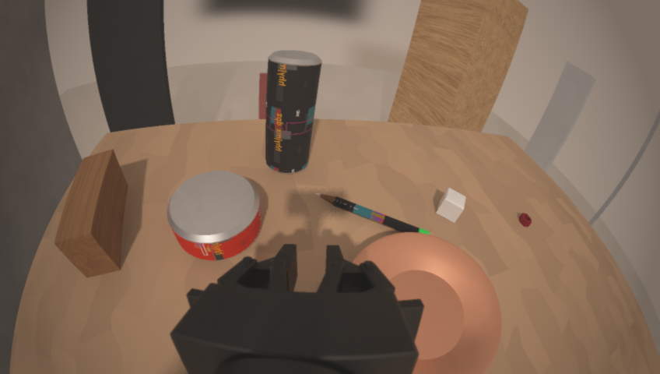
What's the depth to the cube @ <451, 205>?
(1) 0.182 m (2) 0.255 m
=> (2)
So how far away from us is the plate @ <447, 298> in this picture?
(1) 0.364 m (2) 0.712 m (3) 0.186 m
=> (3)
How far does the pencil @ <371, 214> lie from the point of view of this shot?
(1) 0.243 m (2) 0.475 m
=> (1)
